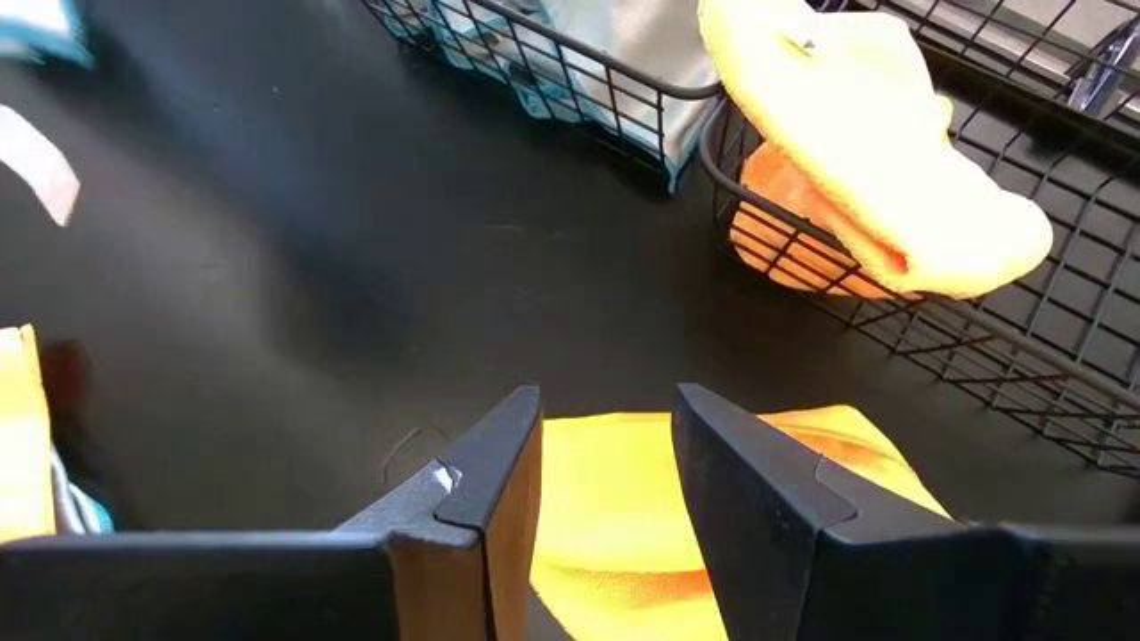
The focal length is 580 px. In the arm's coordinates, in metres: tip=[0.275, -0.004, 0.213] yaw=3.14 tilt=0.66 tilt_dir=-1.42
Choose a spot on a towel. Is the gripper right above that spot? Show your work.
Towel: at (618, 579)
Where the gripper would land: (633, 464)
Error right in the image ≈ -0.009 m
Error up in the image ≈ -0.056 m
Image right, in the arm's axes = (cos(yaw), sin(yaw)) = (cos(3.14), sin(3.14)) = (-1.000, 0.002)
Image up, in the arm's axes = (-sin(yaw), cos(yaw)) = (-0.002, -1.000)
Move = error right * image right + error up * image up = -0.009 * (-1.000, 0.002) + (-0.056) * (-0.002, -1.000) = (0.009, 0.056) m
Target = tip + move = (0.275, -0.004) + (0.009, 0.056) = (0.284, 0.052) m
Length of the move = sqrt(0.009^2 + 0.056^2) = 0.057 m
Lined up (within 0.02 m)? 0.057 >= 0.02, so no
